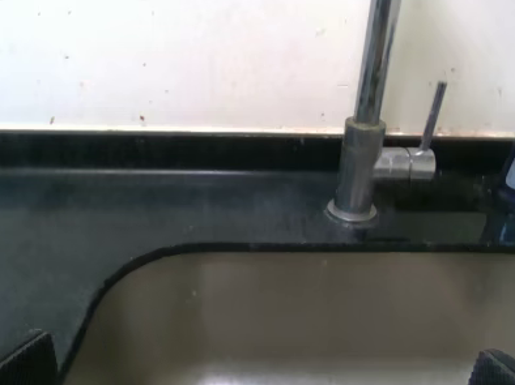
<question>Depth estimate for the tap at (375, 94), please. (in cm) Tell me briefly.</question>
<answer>The distance between the lens and the tap at (375, 94) is 37.6 centimeters.</answer>
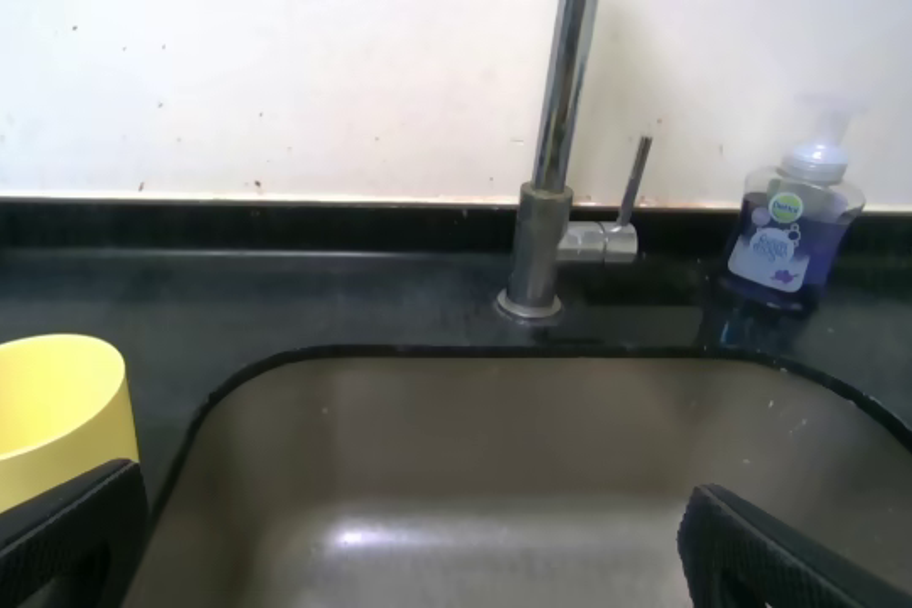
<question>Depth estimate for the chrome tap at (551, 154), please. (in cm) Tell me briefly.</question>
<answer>The distance between the lens and the chrome tap at (551, 154) is 37.7 centimeters.</answer>
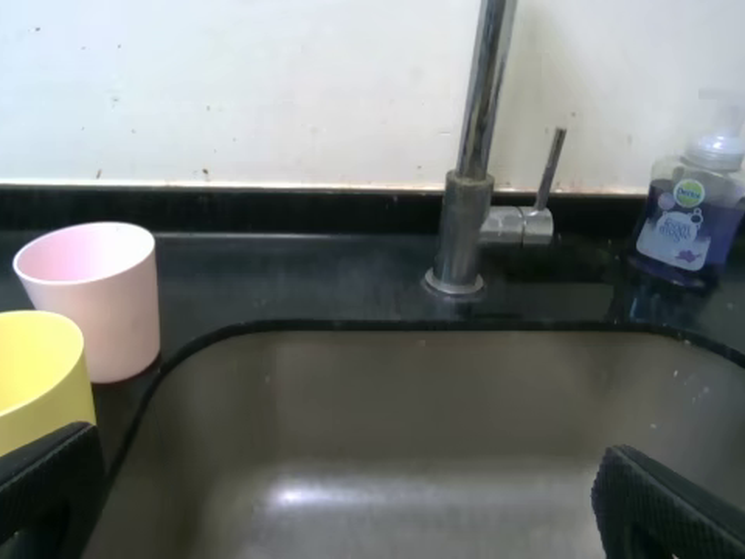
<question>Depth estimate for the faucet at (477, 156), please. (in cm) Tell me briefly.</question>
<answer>The distance between the lens and the faucet at (477, 156) is 38.4 centimeters.</answer>
